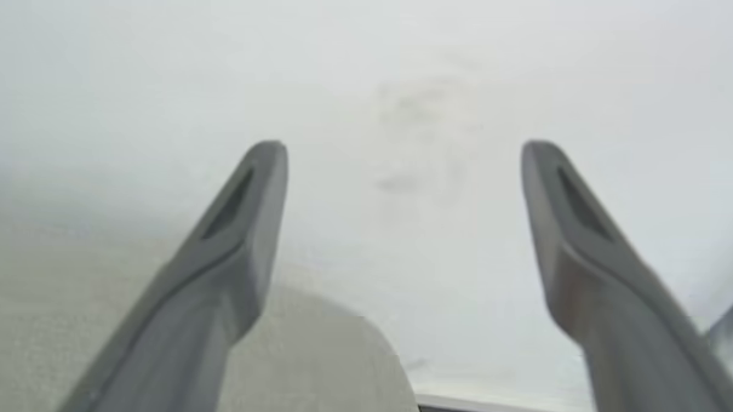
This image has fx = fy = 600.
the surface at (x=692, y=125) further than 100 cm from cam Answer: no
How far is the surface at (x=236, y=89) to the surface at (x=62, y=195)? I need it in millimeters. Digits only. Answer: 196
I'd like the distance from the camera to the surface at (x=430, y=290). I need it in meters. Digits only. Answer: 0.681
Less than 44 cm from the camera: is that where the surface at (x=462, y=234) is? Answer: no
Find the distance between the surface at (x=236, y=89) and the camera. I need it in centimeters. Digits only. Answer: 50.9
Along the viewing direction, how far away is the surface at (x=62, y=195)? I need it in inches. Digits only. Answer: 22.0
